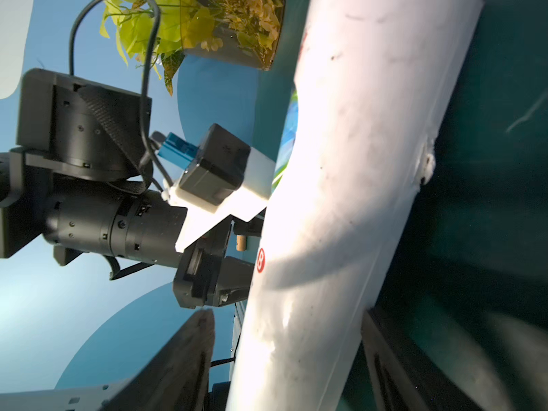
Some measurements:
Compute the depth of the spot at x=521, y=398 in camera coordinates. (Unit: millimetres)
roughly 69 mm
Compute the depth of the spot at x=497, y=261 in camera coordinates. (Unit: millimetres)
roughly 76 mm
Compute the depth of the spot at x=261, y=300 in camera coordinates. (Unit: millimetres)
roughly 105 mm
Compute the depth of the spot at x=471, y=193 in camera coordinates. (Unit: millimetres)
roughly 85 mm
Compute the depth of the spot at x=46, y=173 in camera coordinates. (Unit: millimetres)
roughly 179 mm
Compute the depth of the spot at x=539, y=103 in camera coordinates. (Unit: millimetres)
roughly 68 mm
